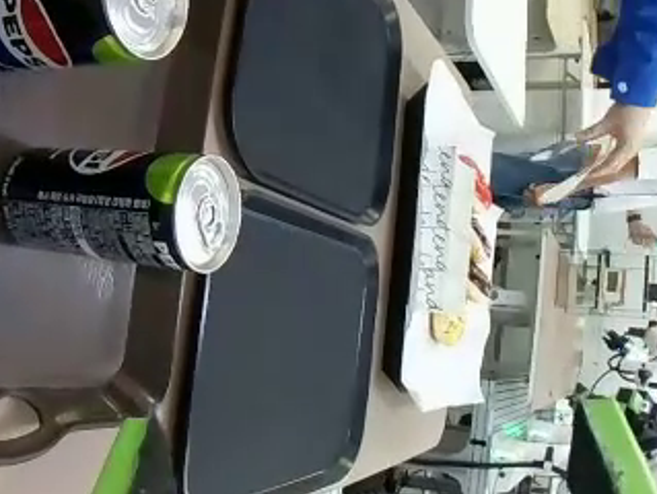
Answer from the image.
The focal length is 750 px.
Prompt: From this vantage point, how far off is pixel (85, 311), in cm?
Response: 41.9 cm

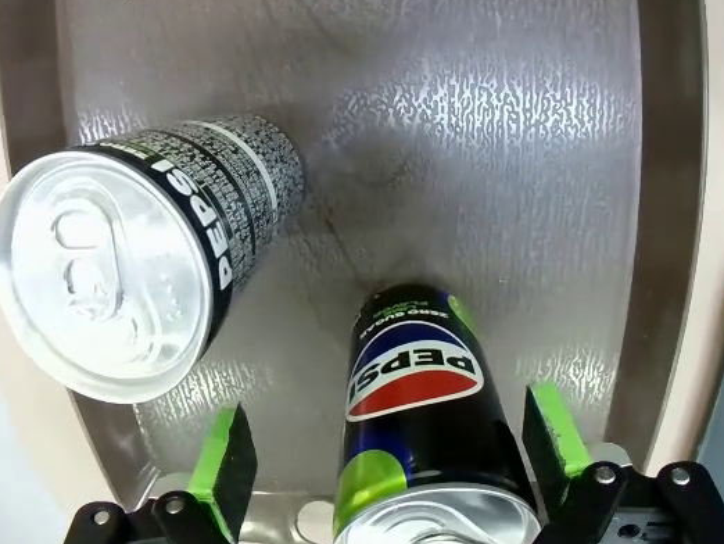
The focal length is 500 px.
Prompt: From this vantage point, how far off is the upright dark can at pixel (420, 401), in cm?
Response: 13.1 cm

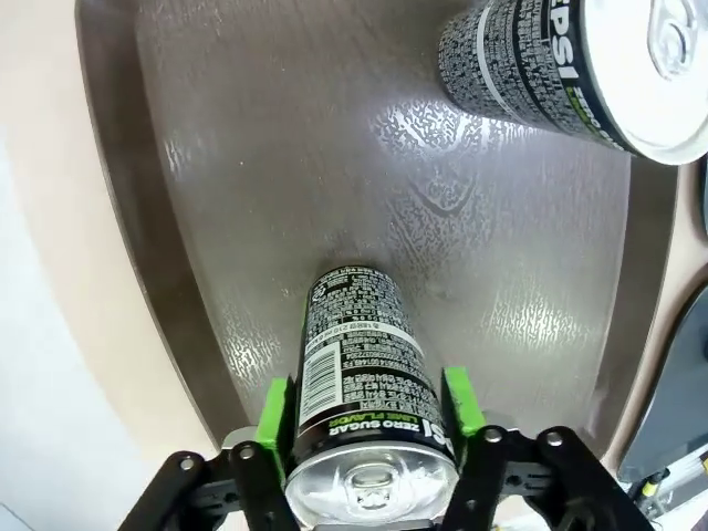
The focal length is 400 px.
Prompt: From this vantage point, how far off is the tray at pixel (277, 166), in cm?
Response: 18.0 cm

